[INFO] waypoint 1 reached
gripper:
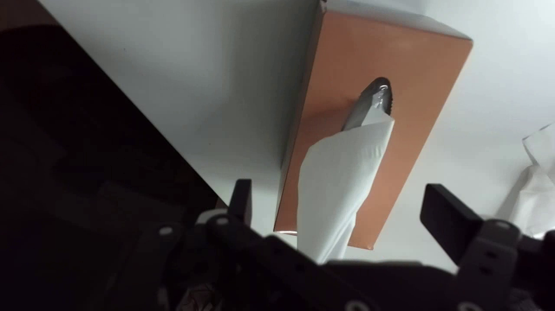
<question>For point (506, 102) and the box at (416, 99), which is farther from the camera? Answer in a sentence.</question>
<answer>Point (506, 102) is farther.</answer>
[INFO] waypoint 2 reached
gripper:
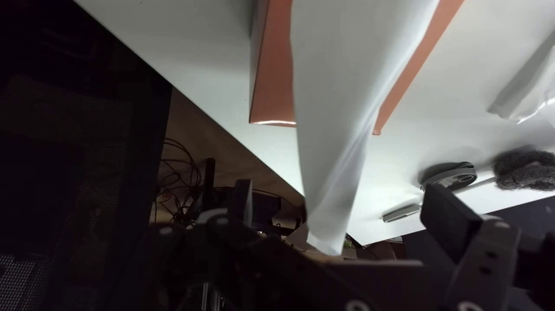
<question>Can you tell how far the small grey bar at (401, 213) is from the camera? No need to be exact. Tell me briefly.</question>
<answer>About 66 cm from the camera.</answer>
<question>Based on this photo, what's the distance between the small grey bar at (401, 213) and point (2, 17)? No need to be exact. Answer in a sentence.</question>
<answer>I get 71 cm.</answer>
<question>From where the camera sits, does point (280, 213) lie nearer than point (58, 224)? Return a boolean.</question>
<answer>false</answer>
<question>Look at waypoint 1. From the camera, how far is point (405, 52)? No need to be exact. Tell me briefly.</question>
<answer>Looks like 24 cm.</answer>
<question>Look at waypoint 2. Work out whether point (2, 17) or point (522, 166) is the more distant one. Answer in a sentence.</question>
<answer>Point (522, 166) is further.</answer>
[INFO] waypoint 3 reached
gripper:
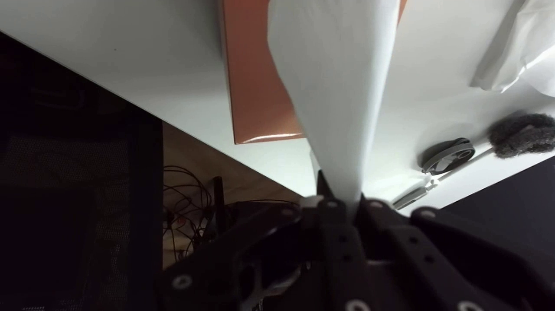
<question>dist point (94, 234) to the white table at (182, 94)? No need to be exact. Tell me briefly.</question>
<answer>approx 22 cm</answer>
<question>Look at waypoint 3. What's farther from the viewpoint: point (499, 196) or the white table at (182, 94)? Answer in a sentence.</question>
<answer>Point (499, 196) is more distant.</answer>
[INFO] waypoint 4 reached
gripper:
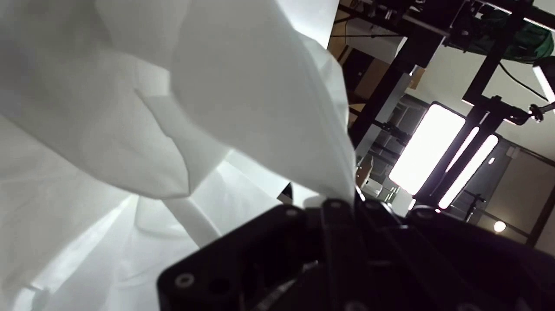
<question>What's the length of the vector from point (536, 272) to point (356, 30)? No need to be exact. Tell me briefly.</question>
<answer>Around 297 cm.</answer>
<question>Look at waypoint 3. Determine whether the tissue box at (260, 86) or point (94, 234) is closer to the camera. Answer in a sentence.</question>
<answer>The tissue box at (260, 86) is nearer the lens.</answer>
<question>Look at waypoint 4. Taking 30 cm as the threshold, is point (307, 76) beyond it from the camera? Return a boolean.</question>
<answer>false</answer>
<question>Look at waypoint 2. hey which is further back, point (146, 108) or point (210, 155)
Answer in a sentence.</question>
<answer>I think point (210, 155).</answer>
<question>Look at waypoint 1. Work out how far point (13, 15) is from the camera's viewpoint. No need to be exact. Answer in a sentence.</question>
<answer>Point (13, 15) sits about 43 cm away.</answer>
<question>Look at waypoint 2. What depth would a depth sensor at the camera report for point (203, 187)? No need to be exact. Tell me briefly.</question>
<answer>Looks like 182 cm.</answer>
